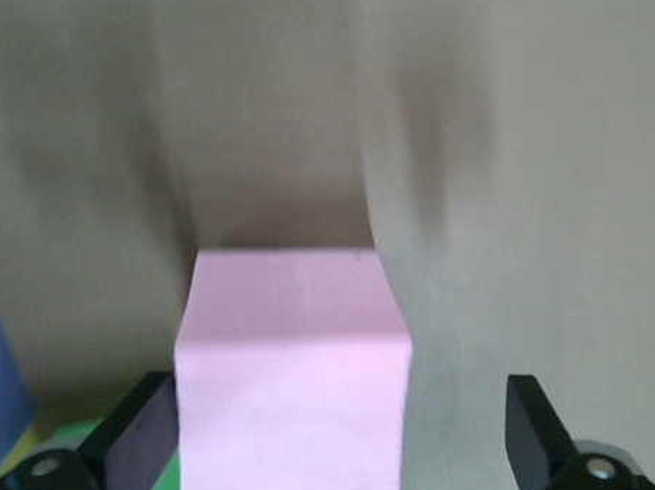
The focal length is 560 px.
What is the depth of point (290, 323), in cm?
15.2
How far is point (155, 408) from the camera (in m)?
0.136
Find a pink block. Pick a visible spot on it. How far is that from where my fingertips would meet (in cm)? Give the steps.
Where the fingertips would meet: pixel (341, 406), depth ≈ 16.4 cm
Pink block: pixel (293, 385), depth ≈ 14.6 cm
Forward = object depth - fingertip depth = 14.6 - 16.4 = -1.8 cm
Right of the fingertips ≈ -1.1 cm
Down from the fingertips ≈ -1.2 cm
Straight-line distance = √(forward² + right² + down²) = √((-1.8)² + (-1.1)² + (-1.2)²) = 2.4 cm
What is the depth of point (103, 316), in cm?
20.2
